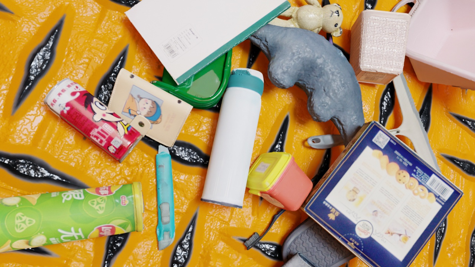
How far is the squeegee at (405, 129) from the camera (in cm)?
64.8
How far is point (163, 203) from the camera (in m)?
0.521
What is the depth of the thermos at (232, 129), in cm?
55.0
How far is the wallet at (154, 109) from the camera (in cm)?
51.0
